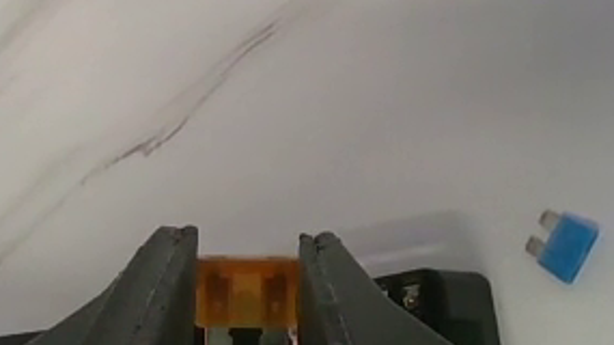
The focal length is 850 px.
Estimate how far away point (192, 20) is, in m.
0.400
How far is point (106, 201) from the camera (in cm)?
42.7
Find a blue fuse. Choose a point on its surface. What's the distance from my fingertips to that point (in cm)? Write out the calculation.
Where the fingertips would meet: pixel (230, 250), depth ≈ 14.9 cm
Blue fuse: pixel (569, 238), depth ≈ 26.9 cm
Forward = object depth − fingertip depth = 26.9 − 14.9 = 12.0 cm
Right of the fingertips ≈ 10.3 cm
Down from the fingertips ≈ 1.1 cm
Straight-line distance = √(forward² + right² + down²) = √(12.0² + 10.3² + 1.1²) = 15.9 cm
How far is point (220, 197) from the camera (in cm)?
37.4
